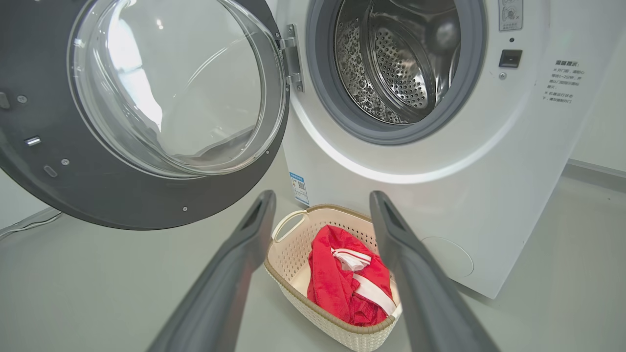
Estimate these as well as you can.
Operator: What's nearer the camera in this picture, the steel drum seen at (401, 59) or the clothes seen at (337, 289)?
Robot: the clothes
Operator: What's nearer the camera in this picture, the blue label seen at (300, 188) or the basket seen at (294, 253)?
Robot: the basket
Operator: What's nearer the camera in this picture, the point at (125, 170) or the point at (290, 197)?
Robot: the point at (125, 170)
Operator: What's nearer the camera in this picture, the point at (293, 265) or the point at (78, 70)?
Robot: the point at (78, 70)
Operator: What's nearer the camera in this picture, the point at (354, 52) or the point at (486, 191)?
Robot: the point at (486, 191)
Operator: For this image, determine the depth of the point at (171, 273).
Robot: 0.670 m
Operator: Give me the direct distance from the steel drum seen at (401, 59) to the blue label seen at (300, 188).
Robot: 0.484 m
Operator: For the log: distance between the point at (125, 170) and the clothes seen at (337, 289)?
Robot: 0.392 m
